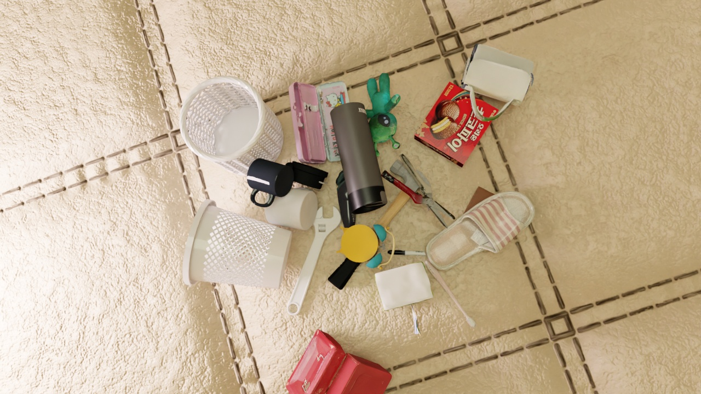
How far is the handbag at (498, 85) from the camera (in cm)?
114.1
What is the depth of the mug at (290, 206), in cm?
116.8
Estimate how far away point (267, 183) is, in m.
1.077
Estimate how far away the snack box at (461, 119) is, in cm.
118.1
